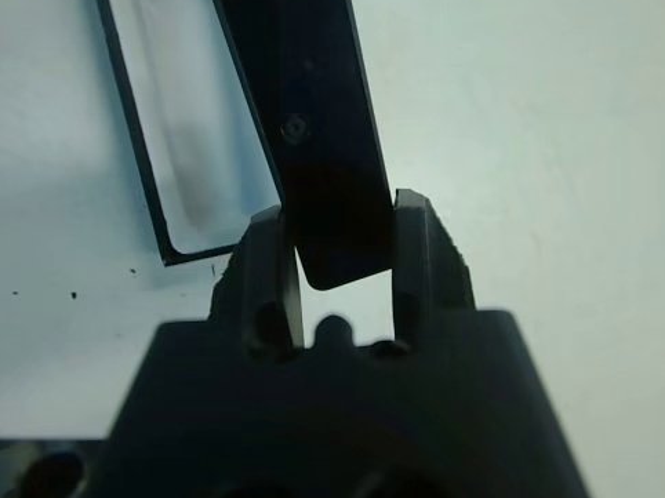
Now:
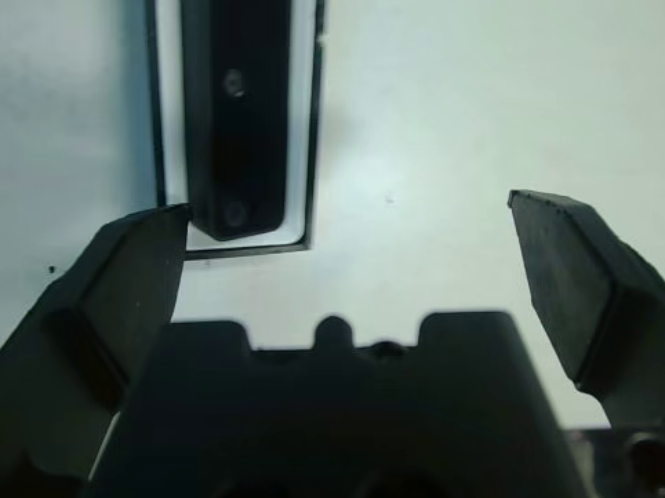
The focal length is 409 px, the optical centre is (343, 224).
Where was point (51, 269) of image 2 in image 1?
[73, 295]
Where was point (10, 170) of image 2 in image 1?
[24, 210]
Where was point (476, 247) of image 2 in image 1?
[477, 218]
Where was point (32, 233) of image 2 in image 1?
[51, 264]
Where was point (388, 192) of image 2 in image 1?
hidden
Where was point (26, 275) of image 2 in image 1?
[52, 303]
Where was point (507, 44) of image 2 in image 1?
[457, 18]
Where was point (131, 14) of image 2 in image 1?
[105, 58]
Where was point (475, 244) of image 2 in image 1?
[474, 215]
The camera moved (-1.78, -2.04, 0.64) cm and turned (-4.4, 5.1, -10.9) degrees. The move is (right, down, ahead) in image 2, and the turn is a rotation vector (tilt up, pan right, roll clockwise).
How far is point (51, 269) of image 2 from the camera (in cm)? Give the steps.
In image 1: (73, 295)
Lens distortion: small
With the camera's turn undone = (73, 295) rotated by (4.4, -5.1, 10.9) degrees = (13, 208)
Shift in y = 208 - 269 = -61 px
Pixels from centre = 208 - 224 = -16 px
Depth = (focal length * move down - pixels from centre * move ahead) / shift = (409 * (-2.04) - (-16) * 0.64) / (-61) = (-834.36 - (-10.24)) / (-61) = -824.12 / (-61) = 13.5 cm
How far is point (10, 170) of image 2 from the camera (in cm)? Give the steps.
In image 1: (24, 210)
Lens distortion: small
With the camera's turn undone = (24, 210) rotated by (4.4, -5.1, 10.9) degrees = (-31, 107)
Shift in y = 107 - 170 = -63 px
Pixels from centre = 107 - 224 = -117 px
Depth = (focal length * move down - pixels from centre * move ahead) / shift = (409 * (-2.04) - (-117) * 0.64) / (-63) = (-834.36 - (-74.88)) / (-63) = -759.48 / (-63) = 12.1 cm
